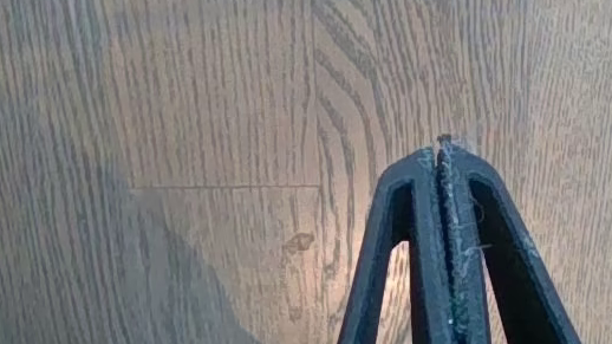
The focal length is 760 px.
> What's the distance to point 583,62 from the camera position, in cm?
42.4 centimetres.
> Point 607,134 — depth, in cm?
43.6 centimetres.
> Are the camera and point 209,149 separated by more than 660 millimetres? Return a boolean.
False
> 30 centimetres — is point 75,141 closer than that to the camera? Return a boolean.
False
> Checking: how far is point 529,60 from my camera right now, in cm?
42.8 centimetres.
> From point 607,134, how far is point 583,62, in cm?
4.7 centimetres.
